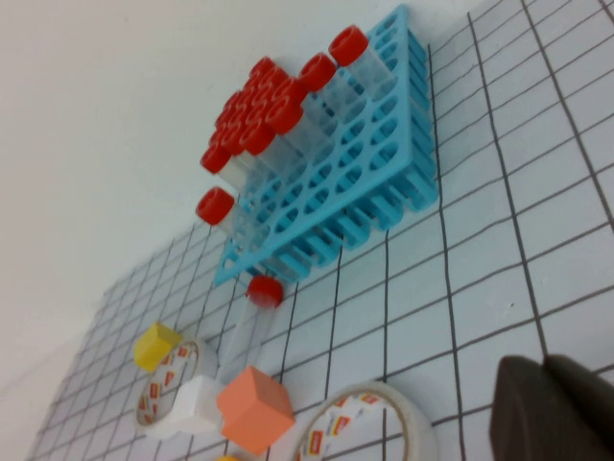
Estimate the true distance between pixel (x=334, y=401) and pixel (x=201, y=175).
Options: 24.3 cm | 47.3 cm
47.3 cm
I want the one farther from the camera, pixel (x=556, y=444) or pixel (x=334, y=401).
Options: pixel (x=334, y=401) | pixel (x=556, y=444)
pixel (x=334, y=401)
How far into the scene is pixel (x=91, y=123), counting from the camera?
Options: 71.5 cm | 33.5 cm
71.5 cm
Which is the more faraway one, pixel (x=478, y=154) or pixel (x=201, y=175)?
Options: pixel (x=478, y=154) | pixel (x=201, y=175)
pixel (x=201, y=175)
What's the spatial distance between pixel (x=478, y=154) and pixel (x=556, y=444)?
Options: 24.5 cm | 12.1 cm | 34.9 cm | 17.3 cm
34.9 cm
